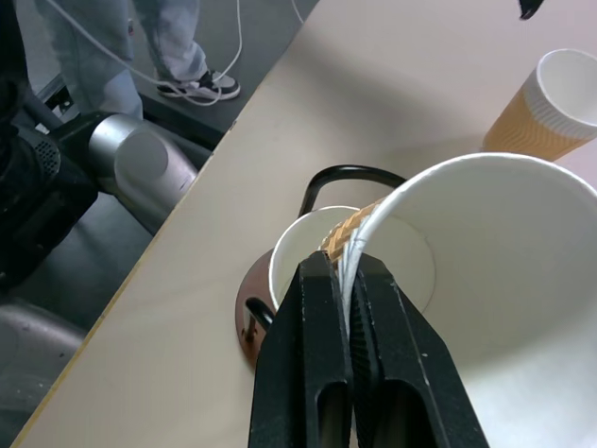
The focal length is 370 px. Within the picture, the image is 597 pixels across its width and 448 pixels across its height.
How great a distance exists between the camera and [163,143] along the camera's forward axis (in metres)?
0.428

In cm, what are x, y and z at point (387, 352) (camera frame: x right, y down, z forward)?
(1.5, 2.1, 6.1)

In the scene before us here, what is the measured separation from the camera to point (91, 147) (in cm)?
38.9

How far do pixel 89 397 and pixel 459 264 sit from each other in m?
0.226

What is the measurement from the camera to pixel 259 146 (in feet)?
1.000

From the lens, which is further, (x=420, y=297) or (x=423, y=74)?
(x=423, y=74)

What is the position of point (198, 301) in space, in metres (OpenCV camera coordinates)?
(-0.068, 0.053, 0.253)

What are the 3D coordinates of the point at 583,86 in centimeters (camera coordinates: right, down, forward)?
(20.0, -9.7, 26.1)

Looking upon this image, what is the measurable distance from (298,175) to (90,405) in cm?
21.1

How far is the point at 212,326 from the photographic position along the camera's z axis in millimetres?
248

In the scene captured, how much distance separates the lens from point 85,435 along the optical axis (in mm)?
217

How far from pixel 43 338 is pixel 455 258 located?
42.1 cm

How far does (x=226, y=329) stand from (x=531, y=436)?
183mm

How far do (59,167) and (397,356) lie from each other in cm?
37.2

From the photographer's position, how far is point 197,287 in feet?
0.842

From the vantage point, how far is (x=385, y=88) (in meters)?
0.344

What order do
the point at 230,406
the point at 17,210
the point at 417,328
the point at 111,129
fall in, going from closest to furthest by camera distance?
the point at 417,328, the point at 230,406, the point at 17,210, the point at 111,129

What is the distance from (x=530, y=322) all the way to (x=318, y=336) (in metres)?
0.092

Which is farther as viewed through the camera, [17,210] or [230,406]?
[17,210]

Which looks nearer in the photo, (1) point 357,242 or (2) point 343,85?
(1) point 357,242

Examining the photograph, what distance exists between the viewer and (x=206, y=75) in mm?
1135

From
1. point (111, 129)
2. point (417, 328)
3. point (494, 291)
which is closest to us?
point (417, 328)

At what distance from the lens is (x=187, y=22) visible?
0.963 metres
